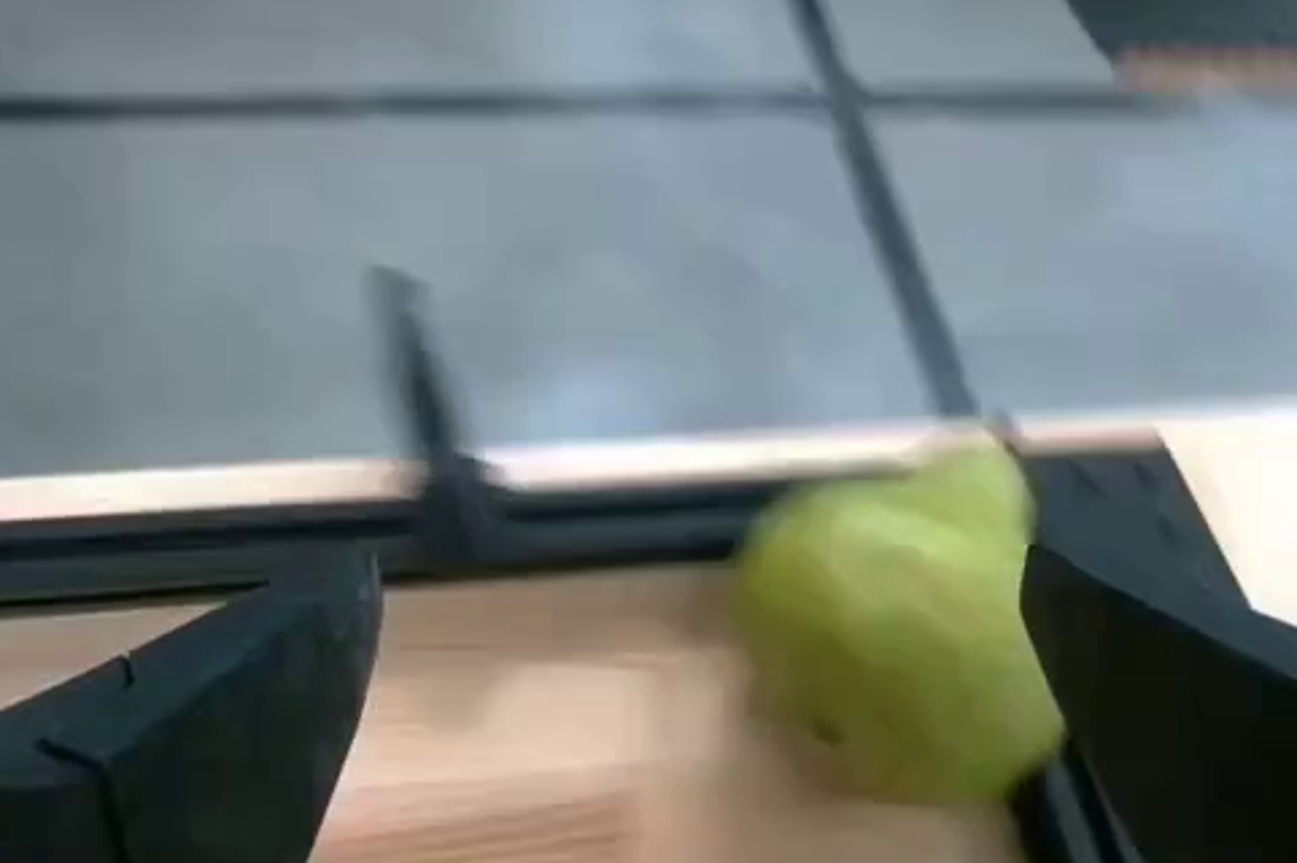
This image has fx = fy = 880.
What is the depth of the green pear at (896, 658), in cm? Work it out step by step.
True size ≈ 7.7 cm
Edges: (872, 478), (915, 801)
Apparent size = √((915 - 872)² + (801 - 478)²) = 326 px
Depth = focal length × true size / apparent size = 880 × 7.7 / 326 = 20.8 cm
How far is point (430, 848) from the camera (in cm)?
21.5
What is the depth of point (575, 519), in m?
0.26
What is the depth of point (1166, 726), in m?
0.08
